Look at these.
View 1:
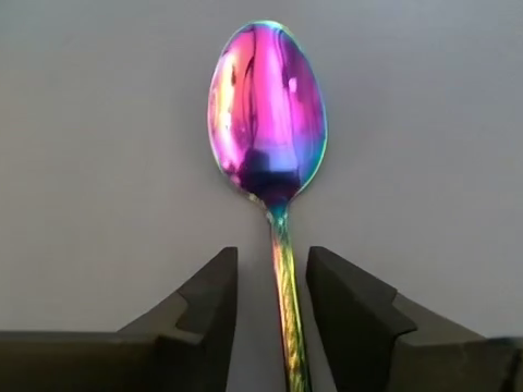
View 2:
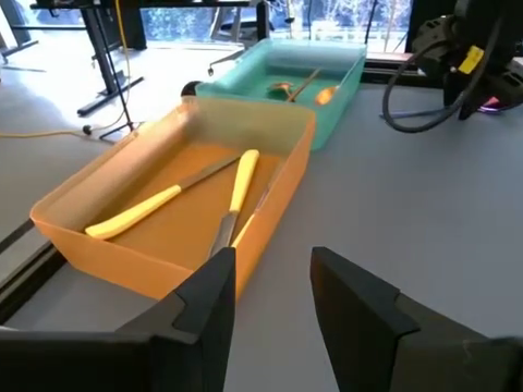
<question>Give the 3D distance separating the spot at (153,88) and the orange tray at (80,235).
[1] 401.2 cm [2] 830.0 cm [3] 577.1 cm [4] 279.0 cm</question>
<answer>[4]</answer>
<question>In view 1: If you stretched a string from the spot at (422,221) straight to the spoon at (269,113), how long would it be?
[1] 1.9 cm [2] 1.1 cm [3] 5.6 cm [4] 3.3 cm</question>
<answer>[3]</answer>
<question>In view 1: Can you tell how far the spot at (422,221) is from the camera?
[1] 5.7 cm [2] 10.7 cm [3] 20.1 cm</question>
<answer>[2]</answer>
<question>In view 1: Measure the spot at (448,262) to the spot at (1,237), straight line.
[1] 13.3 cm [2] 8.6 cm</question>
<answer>[1]</answer>
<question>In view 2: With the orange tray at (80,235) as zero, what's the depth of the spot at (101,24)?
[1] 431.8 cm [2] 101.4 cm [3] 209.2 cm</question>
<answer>[3]</answer>
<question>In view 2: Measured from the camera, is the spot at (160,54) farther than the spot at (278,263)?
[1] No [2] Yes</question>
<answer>[2]</answer>
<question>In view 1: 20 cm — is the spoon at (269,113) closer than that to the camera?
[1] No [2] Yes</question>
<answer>[2]</answer>
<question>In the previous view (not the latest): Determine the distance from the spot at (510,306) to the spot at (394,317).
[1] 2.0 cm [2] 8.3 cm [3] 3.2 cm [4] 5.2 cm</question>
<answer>[4]</answer>
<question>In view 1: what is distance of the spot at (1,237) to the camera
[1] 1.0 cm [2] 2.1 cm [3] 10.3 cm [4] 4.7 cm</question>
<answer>[3]</answer>
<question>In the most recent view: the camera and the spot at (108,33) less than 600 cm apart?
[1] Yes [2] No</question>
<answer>[1]</answer>
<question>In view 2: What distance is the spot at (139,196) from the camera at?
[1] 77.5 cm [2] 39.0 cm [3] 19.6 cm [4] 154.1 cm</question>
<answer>[2]</answer>
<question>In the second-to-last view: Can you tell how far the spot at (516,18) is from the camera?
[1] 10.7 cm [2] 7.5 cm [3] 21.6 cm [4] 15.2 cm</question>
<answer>[4]</answer>
